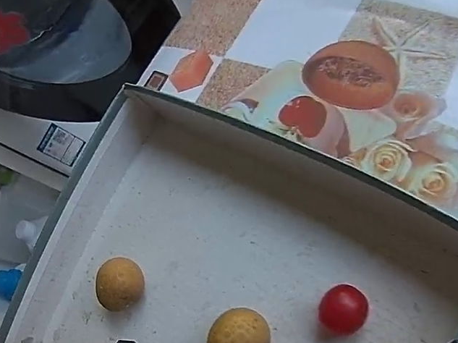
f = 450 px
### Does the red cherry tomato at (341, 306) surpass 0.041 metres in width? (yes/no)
No

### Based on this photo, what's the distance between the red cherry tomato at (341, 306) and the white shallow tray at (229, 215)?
0.080 metres

